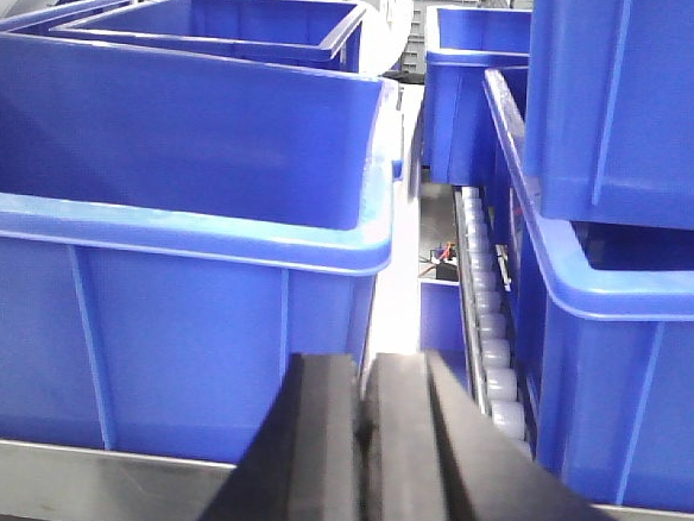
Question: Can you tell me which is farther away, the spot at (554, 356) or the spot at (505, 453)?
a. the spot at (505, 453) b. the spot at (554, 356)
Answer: b

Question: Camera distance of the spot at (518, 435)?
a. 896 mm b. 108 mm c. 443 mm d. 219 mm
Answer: c

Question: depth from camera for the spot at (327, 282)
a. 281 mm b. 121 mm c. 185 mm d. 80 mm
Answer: a

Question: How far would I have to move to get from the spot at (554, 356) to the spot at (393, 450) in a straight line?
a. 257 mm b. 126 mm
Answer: a

